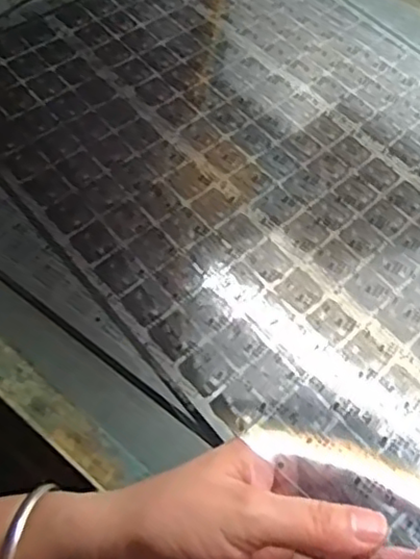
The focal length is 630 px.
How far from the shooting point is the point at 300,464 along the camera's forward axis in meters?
0.309

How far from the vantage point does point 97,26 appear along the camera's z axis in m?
0.506

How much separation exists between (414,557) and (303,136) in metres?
0.289

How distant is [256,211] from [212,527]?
0.210m

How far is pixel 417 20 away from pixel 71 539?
484 mm

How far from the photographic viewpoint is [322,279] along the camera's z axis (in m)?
0.400

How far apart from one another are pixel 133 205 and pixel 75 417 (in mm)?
136

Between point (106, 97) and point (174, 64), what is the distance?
64mm

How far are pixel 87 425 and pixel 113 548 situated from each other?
0.088 metres

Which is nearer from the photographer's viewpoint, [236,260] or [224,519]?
[224,519]

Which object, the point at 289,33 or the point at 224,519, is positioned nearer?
the point at 224,519

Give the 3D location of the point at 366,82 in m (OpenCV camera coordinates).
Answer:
(0.128, -0.161, 0.490)

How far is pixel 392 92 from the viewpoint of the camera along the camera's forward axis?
1.593 feet

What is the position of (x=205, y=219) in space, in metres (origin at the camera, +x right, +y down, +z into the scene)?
(-0.003, -0.041, 0.419)

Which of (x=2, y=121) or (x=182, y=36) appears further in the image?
(x=182, y=36)

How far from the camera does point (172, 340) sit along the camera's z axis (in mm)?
378

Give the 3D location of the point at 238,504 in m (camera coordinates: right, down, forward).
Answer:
(0.012, 0.091, 0.278)

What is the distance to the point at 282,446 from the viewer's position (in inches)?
12.34

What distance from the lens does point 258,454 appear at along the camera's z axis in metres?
0.310

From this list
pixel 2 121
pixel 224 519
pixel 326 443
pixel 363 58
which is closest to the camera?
pixel 224 519

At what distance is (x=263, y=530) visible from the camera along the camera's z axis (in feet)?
0.907

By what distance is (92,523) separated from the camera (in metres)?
0.295

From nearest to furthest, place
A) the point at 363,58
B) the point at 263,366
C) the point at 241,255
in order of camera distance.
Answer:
the point at 263,366 < the point at 241,255 < the point at 363,58
